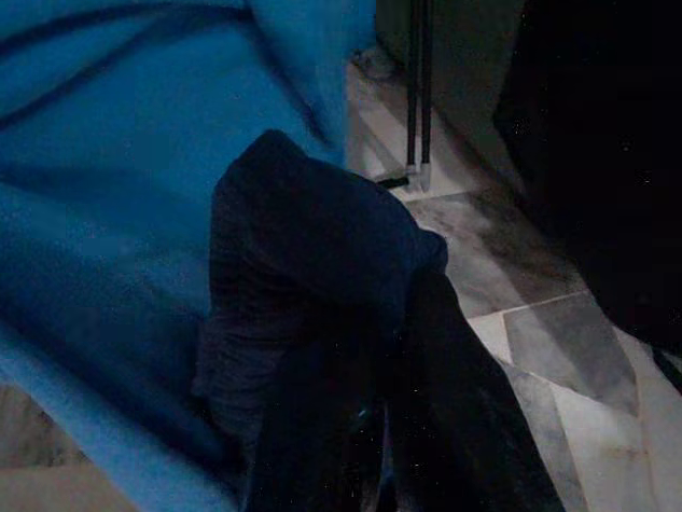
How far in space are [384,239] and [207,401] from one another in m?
0.078

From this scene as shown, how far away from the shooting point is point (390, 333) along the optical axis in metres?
0.070

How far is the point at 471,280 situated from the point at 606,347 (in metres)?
0.271

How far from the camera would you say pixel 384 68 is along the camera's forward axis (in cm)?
113.7

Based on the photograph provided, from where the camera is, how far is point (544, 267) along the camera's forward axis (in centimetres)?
87.4

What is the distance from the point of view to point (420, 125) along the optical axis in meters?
0.871

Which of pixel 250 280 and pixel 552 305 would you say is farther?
pixel 552 305

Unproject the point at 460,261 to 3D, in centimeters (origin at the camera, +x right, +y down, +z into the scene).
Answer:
(23.6, 1.1, 85.9)

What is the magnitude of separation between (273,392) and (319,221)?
0.029m

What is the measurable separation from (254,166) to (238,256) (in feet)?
0.062

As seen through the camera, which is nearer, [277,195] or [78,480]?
[277,195]

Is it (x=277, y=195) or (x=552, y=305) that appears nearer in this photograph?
(x=277, y=195)

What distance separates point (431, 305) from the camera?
71 millimetres

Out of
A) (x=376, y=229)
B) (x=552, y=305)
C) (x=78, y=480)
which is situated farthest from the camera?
(x=552, y=305)

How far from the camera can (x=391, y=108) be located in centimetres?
106.0

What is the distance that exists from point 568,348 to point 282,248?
2.770 ft

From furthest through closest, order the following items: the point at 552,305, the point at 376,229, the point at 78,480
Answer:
the point at 552,305
the point at 78,480
the point at 376,229

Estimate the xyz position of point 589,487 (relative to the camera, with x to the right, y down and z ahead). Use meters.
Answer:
(0.384, 0.358, 0.666)

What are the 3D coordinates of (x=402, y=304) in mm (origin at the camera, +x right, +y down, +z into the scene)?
(10, 8, 71)

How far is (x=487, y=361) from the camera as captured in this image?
0.217ft

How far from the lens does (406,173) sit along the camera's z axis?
0.925 meters

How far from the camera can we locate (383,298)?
0.070 m

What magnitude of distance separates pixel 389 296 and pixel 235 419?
6.3 cm
